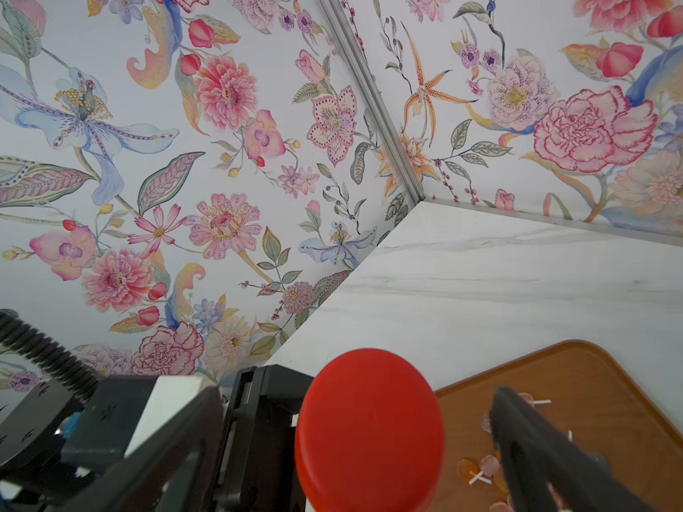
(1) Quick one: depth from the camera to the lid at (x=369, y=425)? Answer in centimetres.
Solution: 12
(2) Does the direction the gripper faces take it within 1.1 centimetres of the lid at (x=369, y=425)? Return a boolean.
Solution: false
